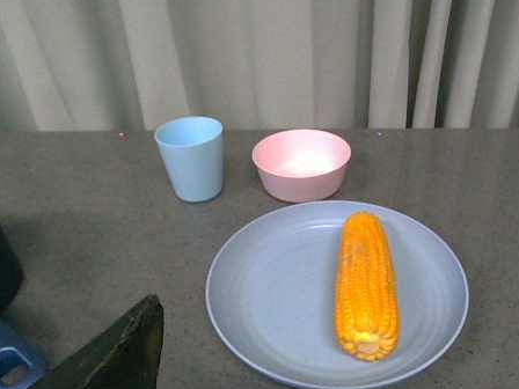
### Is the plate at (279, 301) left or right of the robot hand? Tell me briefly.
Going by the photo, left.

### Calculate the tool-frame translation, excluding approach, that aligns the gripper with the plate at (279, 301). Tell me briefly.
Shift 3.9cm left and 20.9cm down.

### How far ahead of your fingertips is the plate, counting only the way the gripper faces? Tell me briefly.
Around 23.2cm to go.

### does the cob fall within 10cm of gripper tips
No.

